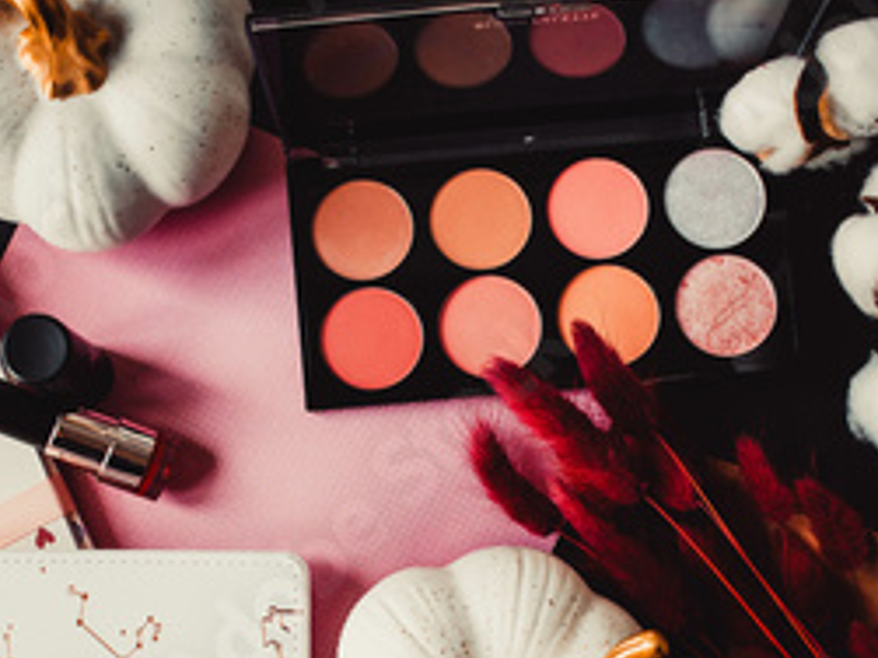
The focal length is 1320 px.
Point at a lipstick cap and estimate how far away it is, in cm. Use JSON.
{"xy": [57, 362], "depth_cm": 36.2}
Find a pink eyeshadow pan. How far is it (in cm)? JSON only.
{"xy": [725, 306], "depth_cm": 37.5}
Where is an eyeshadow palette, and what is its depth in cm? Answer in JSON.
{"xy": [533, 183], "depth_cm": 37.9}
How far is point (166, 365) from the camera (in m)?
0.391
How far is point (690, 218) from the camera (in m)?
0.377
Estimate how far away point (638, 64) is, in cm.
37.0
